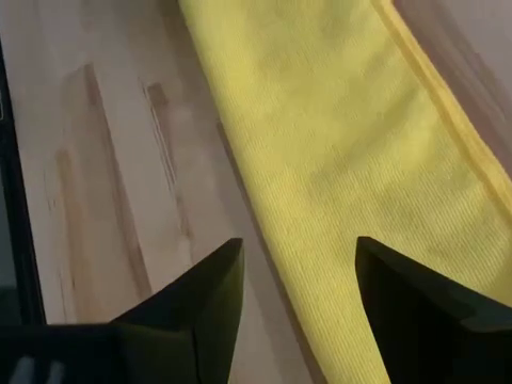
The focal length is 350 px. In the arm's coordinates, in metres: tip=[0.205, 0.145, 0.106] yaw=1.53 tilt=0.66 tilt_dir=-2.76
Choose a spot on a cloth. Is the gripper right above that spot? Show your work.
Cloth: pixel (367, 161)
Where the gripper would land: (339, 263)
Error right in the image ≈ 0.019 m
Error up in the image ≈ 0.064 m
Image right, in the arm's axes = (cos(yaw), sin(yaw)) = (cos(1.53), sin(1.53)) = (0.041, 0.999)
Image up, in the arm's axes = (-sin(yaw), cos(yaw)) = (-0.999, 0.041)
Move = error right * image right + error up * image up = 0.019 * (0.041, 0.999) + 0.064 * (-0.999, 0.041) = (-0.063, 0.022) m
Target = tip + move = (0.205, 0.145) + (-0.063, 0.022) = (0.142, 0.167) m
Distance to move = sqrt((-0.063)^2 + 0.022^2) = 0.067 m
Lined up (within 0.02 m)? 0.067 >= 0.02, so no
